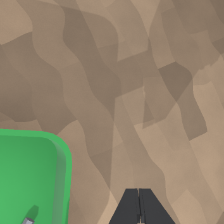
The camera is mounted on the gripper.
Input: How far is point x=134, y=176 to point x=22, y=50, in cm? Just the number.
Output: 14.3
Input: Could you estimate how far point x=23, y=97 is from the camera, in cm? Just the number.
Output: 18.9
Input: Please report the distance between the lens and point x=202, y=208. Answer in cm. Just the number.
Output: 23.0
Input: the depth at point x=134, y=176, in cm? Just the number.
Output: 21.1
Input: Hey, which is nearer the camera, point x=163, y=132 or point x=22, y=50?
Output: point x=22, y=50
Input: dist point x=129, y=154 to point x=202, y=208, in cm? Just the number.
Output: 9.7
Input: Tell me the distance from the viewpoint to point x=129, y=154. Answer in cm. Just the number.
Output: 21.1
